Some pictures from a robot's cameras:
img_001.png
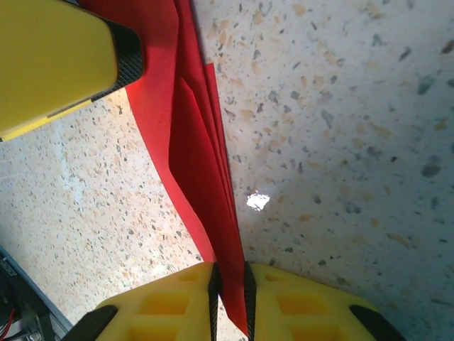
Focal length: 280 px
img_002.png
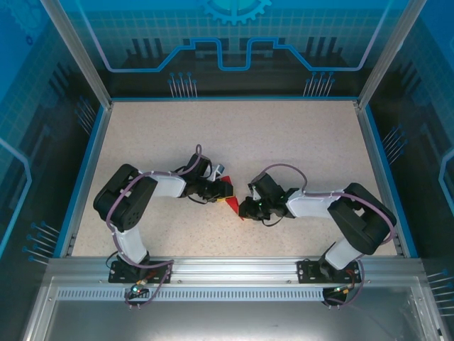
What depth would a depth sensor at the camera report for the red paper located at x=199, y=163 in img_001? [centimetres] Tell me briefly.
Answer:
Depth: 9.2 centimeters.
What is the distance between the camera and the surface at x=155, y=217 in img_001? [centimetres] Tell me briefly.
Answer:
Estimated at 12.0 centimeters.
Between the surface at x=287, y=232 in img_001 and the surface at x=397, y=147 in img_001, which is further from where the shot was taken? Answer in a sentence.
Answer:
The surface at x=287, y=232 in img_001 lies farther out.
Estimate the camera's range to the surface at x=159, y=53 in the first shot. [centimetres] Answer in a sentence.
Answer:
It's about 8.9 centimeters away.
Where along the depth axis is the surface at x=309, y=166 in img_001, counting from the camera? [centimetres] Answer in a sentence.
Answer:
That's 7.2 centimeters.
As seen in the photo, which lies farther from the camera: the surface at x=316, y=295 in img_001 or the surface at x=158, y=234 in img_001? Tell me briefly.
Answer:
the surface at x=158, y=234 in img_001
